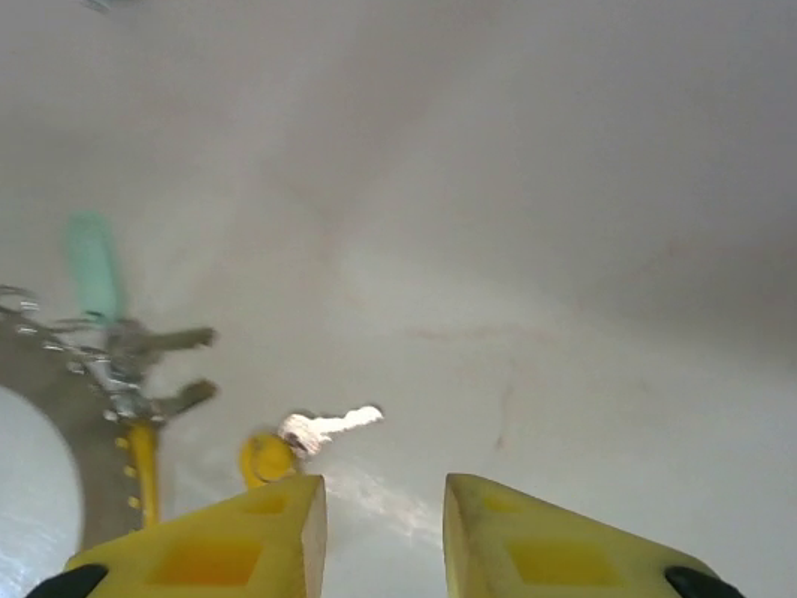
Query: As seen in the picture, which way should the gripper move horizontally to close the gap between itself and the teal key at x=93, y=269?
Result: Left.
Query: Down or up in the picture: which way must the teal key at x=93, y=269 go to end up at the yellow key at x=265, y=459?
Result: Down.
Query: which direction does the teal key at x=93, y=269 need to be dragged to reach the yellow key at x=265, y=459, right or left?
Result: Right.
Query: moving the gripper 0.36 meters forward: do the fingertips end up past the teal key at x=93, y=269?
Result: Yes.
